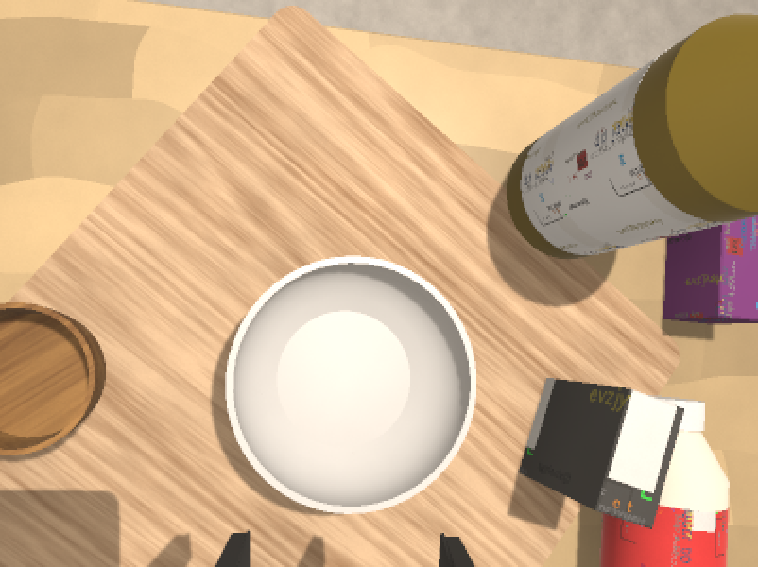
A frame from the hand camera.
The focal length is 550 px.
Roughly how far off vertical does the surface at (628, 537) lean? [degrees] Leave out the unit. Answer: 19
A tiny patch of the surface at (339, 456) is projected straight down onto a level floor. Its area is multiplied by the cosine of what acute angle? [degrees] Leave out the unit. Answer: 29
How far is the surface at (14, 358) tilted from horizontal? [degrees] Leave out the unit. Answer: 0
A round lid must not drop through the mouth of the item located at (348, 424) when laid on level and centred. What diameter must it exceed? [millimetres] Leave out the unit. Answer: 102
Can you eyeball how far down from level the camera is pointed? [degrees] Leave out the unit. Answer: 75
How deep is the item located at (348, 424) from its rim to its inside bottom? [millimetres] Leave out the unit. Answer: 26
